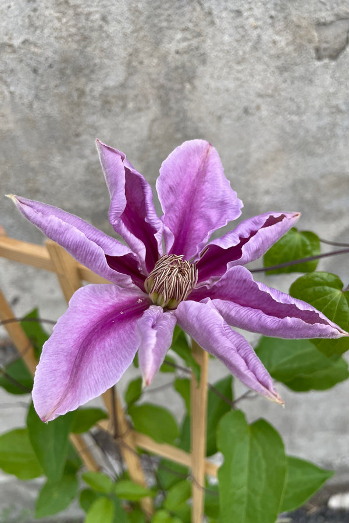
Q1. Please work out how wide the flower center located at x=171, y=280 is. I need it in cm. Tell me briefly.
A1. Probably around 2.6 centimeters.

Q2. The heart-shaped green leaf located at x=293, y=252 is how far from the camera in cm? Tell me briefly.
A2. Somewhere near 36.6 centimeters.

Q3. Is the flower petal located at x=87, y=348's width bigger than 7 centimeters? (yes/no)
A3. no

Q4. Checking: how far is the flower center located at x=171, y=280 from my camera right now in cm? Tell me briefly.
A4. Around 29.4 centimeters.

